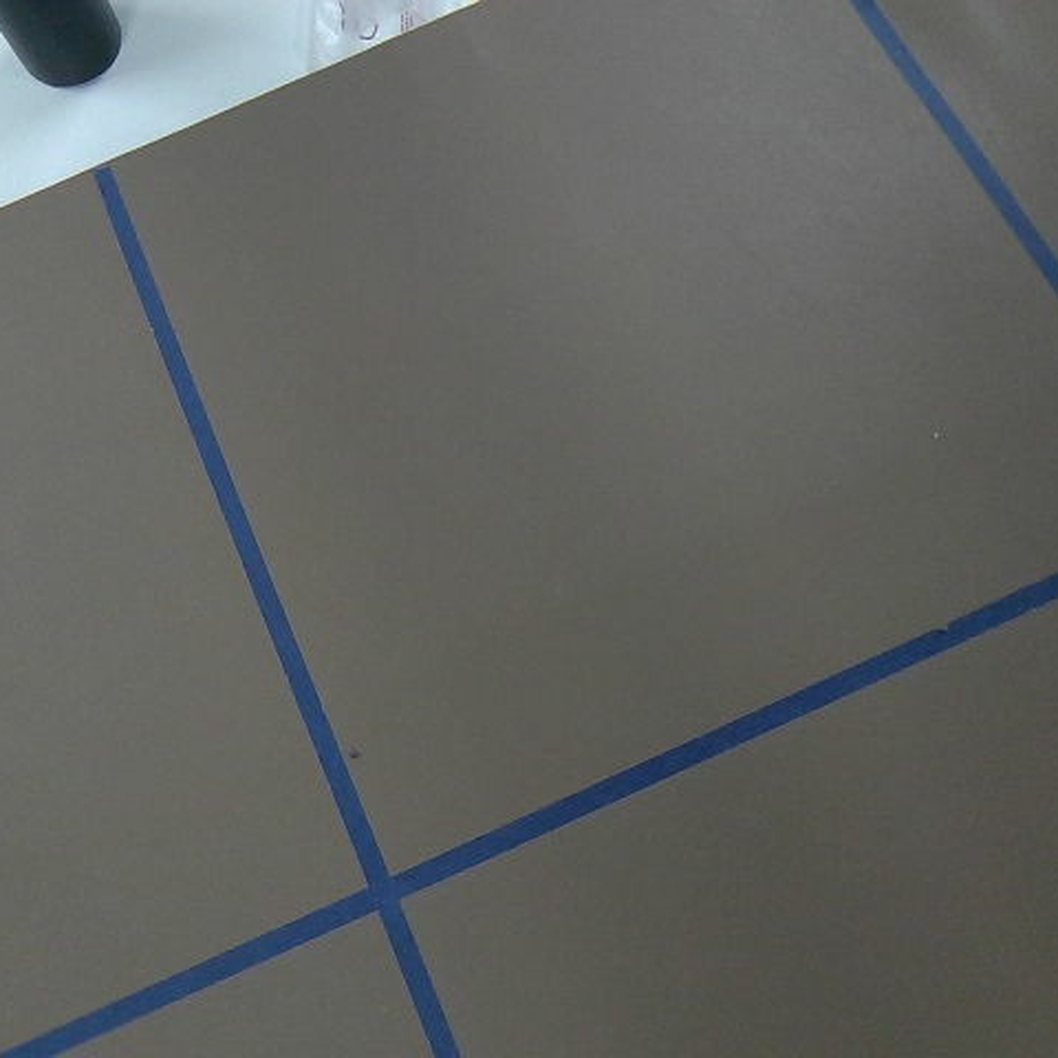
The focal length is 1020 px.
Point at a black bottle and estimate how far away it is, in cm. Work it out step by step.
Location: (67, 42)
Edges: (9, 42), (120, 42)
Size in pixels = 120 − 9 = 111 px
Actual size ≈ 7.1 cm
Depth = focal length × actual size ÷ size in pixels = 1020 × 7.1 ÷ 111 = 65.2 cm
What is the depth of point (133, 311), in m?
0.527
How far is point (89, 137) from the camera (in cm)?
68.2
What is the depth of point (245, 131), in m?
0.549
